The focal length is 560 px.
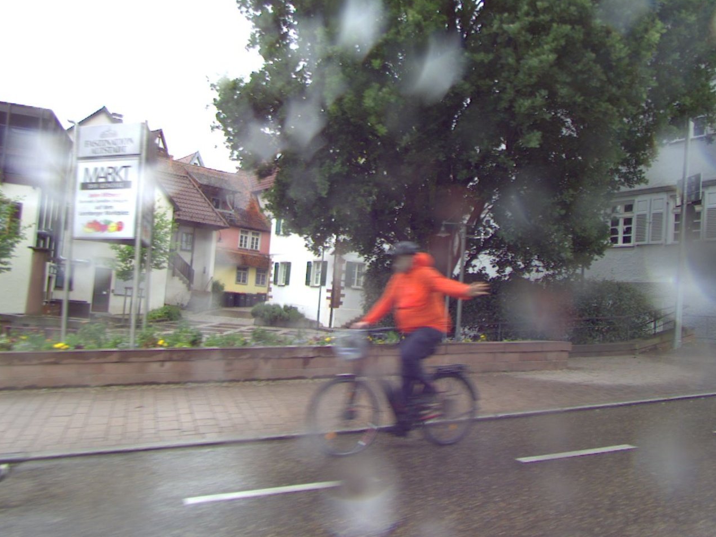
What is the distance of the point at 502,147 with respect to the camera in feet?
36.4

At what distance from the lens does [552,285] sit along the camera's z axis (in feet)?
45.4

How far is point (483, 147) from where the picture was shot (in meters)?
10.9

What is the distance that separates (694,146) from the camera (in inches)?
650

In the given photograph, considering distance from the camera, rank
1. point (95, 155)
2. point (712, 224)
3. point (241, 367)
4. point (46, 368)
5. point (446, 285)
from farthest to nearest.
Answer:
point (712, 224) > point (95, 155) > point (241, 367) > point (46, 368) > point (446, 285)

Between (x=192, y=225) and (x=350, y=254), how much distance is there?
11468 millimetres

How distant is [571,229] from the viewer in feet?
45.3

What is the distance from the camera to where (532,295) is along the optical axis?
13.9 meters

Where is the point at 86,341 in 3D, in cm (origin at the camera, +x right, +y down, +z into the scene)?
(-409, 105, 808)

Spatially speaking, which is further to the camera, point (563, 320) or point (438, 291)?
point (563, 320)

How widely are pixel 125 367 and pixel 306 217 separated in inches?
333

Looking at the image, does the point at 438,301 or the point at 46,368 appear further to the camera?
the point at 46,368

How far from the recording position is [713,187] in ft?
52.6

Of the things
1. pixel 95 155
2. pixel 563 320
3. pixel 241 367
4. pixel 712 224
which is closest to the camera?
pixel 241 367

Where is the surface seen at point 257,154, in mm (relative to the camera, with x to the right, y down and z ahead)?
(-2627, -2861, 14391)

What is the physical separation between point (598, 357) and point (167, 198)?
2502 centimetres

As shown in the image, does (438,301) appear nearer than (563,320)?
Yes

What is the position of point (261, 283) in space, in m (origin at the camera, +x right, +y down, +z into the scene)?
(-7.47, 1.08, 42.38)

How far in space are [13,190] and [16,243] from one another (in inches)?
81.7

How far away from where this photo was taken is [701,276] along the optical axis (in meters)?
16.1

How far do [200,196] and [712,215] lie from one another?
91.4 feet

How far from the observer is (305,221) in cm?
1581

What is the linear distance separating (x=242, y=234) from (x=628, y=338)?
3266cm
